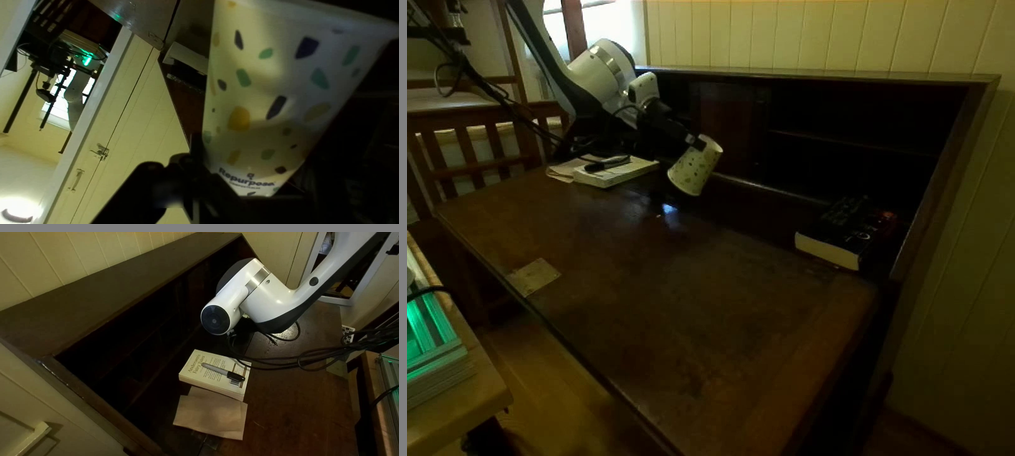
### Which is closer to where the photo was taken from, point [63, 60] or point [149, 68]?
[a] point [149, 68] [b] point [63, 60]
a

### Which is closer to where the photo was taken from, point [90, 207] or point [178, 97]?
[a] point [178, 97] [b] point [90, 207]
a

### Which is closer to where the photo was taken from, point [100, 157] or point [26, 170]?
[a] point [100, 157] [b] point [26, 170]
a

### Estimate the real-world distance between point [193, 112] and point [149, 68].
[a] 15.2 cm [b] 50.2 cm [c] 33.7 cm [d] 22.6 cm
b

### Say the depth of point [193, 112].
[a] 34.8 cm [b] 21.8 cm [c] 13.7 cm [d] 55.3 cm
d

